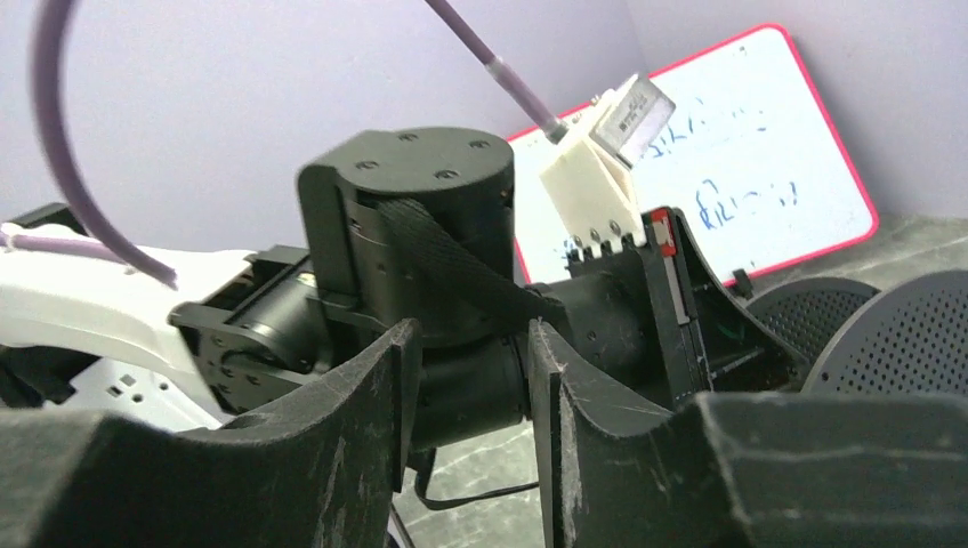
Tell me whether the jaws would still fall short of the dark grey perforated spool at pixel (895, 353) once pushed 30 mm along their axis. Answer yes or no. no
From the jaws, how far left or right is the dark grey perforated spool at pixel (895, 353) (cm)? 16 cm to the right
